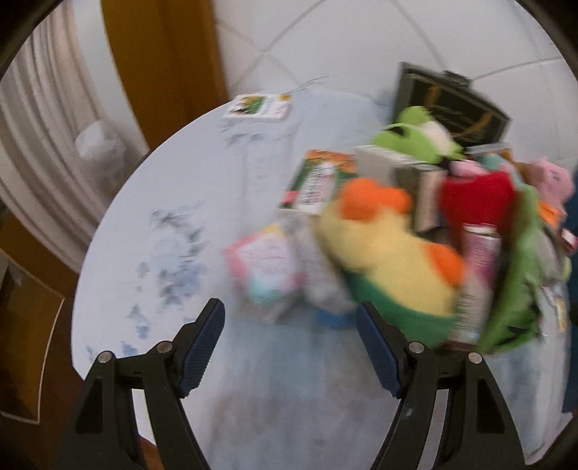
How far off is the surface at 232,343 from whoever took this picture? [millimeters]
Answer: 225 mm.
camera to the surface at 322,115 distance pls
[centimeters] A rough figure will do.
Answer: 48 cm.
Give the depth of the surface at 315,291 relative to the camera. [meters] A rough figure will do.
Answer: 0.19 m.
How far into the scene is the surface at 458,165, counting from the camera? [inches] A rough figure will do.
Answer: 7 in.
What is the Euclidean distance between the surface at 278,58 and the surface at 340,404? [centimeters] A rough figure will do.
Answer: 82 cm.
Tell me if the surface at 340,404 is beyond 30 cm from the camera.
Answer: No.
